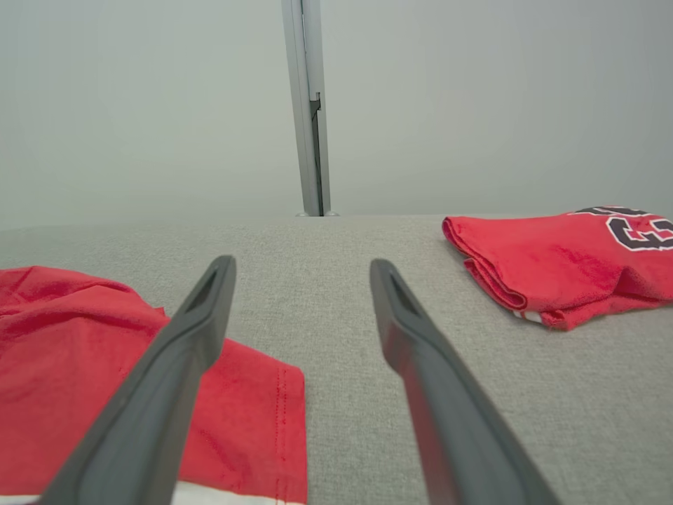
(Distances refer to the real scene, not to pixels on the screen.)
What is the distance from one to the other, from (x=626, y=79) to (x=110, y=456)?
856mm

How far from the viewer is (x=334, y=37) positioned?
0.631m

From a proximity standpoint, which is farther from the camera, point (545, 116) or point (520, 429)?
point (545, 116)

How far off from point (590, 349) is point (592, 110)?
585 mm

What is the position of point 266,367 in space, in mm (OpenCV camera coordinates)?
(-46, 76, 224)

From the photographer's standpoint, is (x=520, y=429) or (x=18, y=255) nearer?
(x=520, y=429)

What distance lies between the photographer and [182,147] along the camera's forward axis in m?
0.762

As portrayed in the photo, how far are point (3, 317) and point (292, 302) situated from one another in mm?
230

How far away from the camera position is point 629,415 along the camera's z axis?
219 mm

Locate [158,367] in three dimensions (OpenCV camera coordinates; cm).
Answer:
(-3.6, 2.3, 6.6)

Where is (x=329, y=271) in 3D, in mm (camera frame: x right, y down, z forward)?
(-8, 19, 355)

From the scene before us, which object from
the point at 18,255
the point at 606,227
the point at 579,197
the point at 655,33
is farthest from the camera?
the point at 579,197

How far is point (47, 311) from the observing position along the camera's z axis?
0.225 meters

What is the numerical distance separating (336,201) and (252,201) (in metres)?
0.204

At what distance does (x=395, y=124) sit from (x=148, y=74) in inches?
20.84

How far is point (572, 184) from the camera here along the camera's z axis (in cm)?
72.5

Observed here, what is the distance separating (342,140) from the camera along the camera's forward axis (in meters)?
0.728

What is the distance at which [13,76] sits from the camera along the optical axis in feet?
2.330

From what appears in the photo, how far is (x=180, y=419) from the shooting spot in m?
0.065

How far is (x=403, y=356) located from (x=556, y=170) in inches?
30.96

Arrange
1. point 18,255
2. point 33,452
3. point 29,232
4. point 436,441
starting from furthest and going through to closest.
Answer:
point 29,232, point 18,255, point 33,452, point 436,441

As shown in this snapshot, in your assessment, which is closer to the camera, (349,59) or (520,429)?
(520,429)

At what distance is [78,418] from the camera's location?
0.183 m
